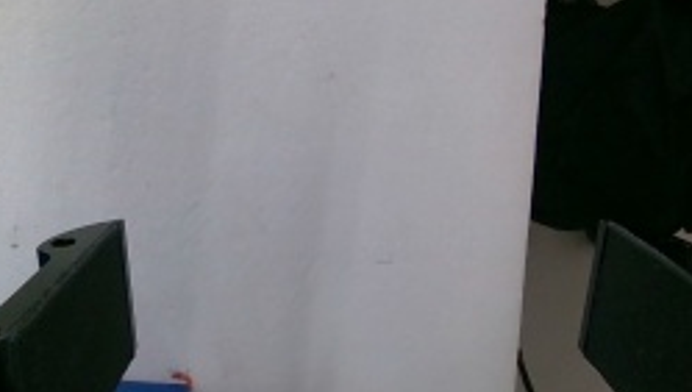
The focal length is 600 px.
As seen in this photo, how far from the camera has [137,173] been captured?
0.825 feet

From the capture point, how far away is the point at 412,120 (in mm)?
261

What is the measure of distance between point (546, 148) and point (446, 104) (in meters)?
0.156

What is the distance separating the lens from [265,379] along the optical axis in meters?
0.254

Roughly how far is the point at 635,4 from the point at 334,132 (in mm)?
241

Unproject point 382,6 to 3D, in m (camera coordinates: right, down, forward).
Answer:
(0.015, -0.079, 0.260)

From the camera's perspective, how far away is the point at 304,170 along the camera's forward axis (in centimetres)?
25.7

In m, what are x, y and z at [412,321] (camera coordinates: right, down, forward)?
(0.028, 0.054, 0.259)

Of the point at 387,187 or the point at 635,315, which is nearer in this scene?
the point at 635,315

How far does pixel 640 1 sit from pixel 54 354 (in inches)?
15.99

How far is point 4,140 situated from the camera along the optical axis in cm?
24.7

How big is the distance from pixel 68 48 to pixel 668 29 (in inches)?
13.09

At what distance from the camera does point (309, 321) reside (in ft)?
0.840

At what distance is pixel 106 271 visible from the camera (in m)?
0.095

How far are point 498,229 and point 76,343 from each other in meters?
0.208

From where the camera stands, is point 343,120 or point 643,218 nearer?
point 343,120

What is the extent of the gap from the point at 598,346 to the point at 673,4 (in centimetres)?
33.8

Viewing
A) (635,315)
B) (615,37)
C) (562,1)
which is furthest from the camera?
(562,1)

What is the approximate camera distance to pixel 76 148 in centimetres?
25.0

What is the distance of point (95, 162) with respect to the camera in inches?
9.85

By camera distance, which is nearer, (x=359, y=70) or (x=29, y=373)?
(x=29, y=373)

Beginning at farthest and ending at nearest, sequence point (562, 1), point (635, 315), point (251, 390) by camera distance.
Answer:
point (562, 1) > point (251, 390) > point (635, 315)

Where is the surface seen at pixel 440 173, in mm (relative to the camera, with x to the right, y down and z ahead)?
(40, -9, 261)
